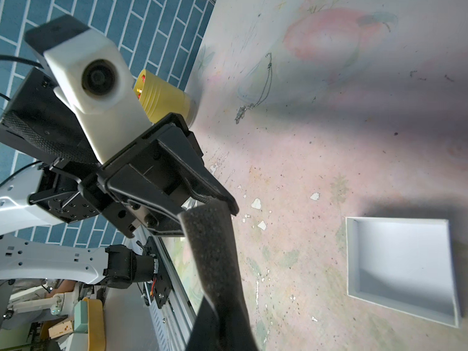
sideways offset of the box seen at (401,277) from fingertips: Right: 17.4 cm.
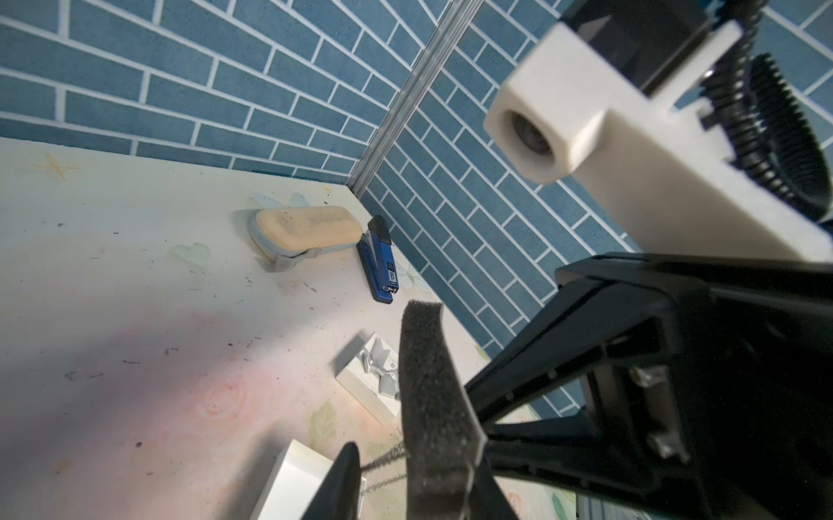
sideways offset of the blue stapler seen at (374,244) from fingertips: Left: 5.6 cm.
